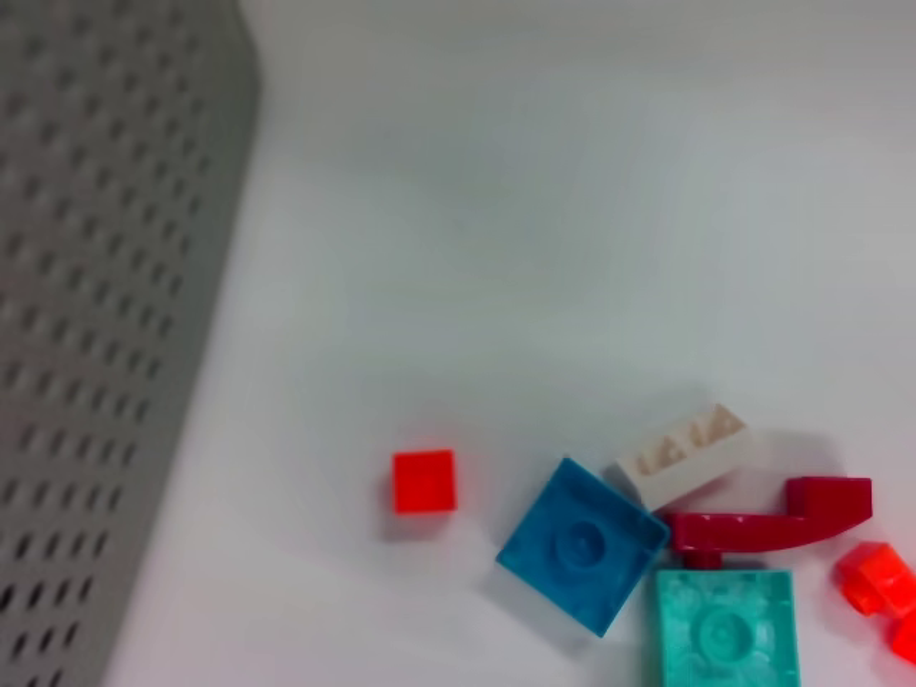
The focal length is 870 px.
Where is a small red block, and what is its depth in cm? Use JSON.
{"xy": [424, 473], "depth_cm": 22.1}
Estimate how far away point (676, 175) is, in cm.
24.3
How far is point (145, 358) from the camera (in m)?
0.199
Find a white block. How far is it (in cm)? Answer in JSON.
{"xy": [704, 447], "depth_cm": 21.6}
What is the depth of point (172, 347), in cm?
21.1
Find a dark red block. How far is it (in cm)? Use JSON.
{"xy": [825, 507], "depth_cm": 21.0}
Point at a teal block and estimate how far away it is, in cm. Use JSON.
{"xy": [726, 619], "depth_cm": 21.3}
